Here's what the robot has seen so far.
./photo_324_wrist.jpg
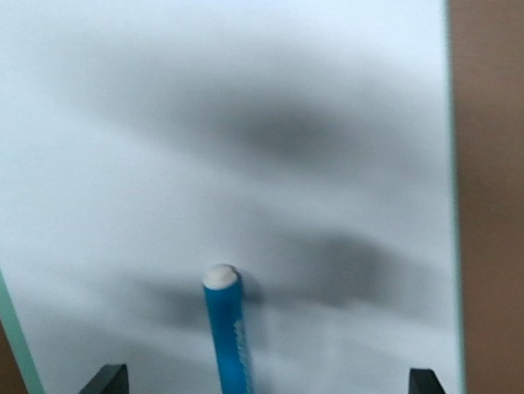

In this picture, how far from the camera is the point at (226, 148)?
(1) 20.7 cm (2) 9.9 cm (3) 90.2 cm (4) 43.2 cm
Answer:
1
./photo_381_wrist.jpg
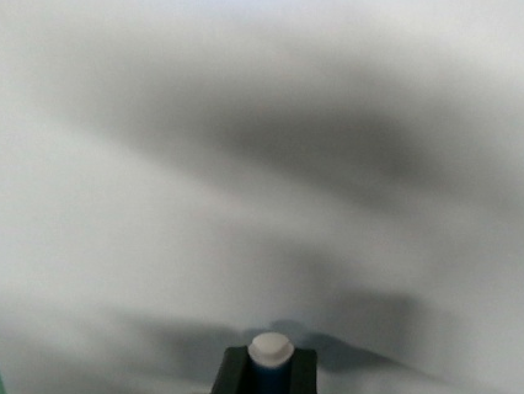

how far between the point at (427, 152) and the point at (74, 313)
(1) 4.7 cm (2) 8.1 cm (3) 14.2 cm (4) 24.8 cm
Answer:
3
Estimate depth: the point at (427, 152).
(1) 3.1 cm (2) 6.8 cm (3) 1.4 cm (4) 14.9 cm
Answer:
4
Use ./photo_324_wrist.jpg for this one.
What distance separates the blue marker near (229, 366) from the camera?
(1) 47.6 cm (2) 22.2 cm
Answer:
2
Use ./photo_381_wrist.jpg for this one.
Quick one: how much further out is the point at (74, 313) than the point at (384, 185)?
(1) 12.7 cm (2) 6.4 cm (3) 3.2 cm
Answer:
3
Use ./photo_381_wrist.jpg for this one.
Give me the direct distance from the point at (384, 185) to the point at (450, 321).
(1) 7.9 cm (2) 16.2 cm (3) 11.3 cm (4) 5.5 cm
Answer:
4
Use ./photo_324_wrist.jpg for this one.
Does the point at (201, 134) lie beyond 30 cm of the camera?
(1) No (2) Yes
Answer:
1
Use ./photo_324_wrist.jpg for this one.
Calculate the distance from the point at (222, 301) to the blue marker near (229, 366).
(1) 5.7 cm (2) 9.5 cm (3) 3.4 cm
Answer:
3
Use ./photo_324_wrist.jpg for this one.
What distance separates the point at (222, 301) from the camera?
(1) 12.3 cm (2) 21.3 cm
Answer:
2
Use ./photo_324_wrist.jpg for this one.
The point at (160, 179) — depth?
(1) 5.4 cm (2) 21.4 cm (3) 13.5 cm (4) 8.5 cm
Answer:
2
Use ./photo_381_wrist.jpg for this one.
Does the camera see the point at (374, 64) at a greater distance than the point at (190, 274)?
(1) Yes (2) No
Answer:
2
